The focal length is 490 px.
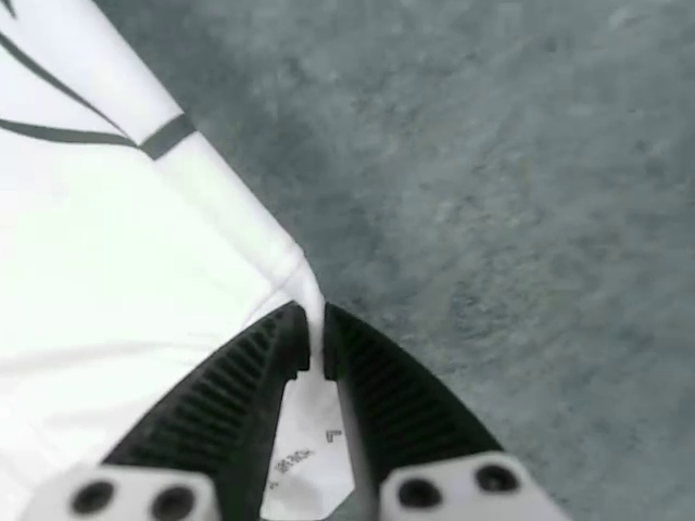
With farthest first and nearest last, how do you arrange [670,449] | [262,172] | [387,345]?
[670,449] > [262,172] > [387,345]

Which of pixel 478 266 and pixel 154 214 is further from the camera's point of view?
pixel 478 266

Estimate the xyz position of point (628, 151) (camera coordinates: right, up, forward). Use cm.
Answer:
(8.3, 3.0, 14.4)

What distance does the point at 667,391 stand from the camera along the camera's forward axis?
0.594ft

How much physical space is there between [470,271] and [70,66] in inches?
4.84

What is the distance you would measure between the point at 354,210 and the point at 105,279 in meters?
0.073

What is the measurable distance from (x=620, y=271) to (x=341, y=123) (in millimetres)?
102

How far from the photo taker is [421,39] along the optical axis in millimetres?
128

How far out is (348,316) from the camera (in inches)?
4.96

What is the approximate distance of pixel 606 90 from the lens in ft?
0.448

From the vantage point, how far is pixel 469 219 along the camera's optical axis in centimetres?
14.9

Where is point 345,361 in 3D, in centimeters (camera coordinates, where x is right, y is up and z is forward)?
(0.1, -2.4, 10.9)

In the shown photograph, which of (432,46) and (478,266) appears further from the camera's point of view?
(478,266)

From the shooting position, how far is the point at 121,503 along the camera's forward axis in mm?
70

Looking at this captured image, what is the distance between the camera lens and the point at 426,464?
0.264ft

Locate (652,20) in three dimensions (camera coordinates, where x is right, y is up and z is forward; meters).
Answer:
(0.082, 0.062, 0.130)

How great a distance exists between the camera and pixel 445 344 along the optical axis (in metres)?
0.167

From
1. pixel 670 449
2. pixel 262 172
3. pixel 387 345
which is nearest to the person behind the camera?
pixel 387 345

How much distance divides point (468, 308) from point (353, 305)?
0.124 feet

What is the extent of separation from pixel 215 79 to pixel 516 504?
11.6 cm

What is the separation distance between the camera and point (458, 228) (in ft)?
0.492

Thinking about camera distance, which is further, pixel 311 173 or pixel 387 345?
pixel 311 173
